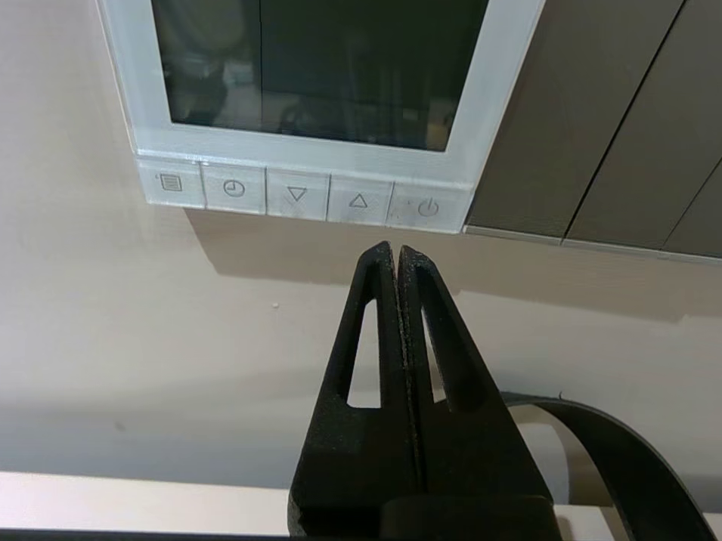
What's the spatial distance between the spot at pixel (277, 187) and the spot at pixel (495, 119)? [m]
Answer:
0.055
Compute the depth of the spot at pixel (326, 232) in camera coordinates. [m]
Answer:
0.158
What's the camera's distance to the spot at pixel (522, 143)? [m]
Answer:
0.119
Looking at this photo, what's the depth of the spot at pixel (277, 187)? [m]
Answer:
0.124
